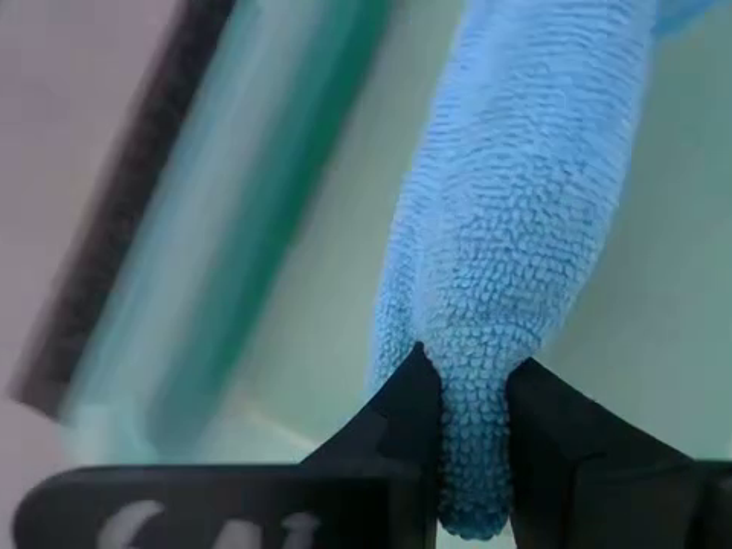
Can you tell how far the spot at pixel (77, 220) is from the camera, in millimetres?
Approx. 230mm

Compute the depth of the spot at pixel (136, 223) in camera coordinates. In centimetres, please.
Approx. 22.1cm

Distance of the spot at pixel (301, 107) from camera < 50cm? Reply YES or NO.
YES

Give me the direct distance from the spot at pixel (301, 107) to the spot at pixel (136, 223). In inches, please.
Approx. 3.4in

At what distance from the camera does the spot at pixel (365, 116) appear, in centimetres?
Approx. 19.4cm

